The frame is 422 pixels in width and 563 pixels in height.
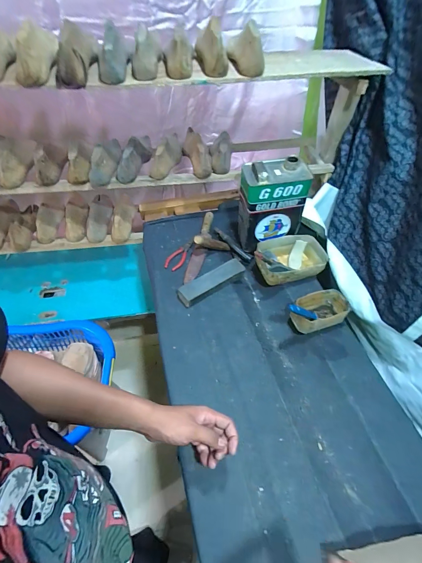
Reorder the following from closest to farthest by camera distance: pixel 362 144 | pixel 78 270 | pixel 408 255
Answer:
pixel 408 255 → pixel 362 144 → pixel 78 270

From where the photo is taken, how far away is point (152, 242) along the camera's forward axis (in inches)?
34.63

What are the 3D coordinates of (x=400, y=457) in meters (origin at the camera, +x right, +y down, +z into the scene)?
(0.365, 0.338, 0.541)

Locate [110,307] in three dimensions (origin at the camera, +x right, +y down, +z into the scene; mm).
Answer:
(-376, 99, 1050)

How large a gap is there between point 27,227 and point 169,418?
0.767m

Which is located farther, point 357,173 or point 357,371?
point 357,173

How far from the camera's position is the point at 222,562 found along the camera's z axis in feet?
1.457

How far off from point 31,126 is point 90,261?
503 millimetres

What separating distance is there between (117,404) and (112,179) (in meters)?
0.588

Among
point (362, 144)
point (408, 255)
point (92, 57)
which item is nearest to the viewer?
point (92, 57)

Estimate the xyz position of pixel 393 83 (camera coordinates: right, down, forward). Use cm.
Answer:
(46.5, -50.3, 71.6)

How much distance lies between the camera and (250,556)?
449 mm

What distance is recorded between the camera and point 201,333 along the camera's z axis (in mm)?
688

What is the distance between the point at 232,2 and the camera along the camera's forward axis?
101.8 centimetres

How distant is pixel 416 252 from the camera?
2.159 ft

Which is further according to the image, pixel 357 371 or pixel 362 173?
pixel 362 173

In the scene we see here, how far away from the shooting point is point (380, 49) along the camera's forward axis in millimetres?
704

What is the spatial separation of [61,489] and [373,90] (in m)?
1.039

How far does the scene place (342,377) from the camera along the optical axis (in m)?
0.630

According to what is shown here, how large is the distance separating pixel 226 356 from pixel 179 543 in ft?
3.221

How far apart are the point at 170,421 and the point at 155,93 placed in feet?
3.697

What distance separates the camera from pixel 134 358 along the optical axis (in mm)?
1644

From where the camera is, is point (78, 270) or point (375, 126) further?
point (78, 270)
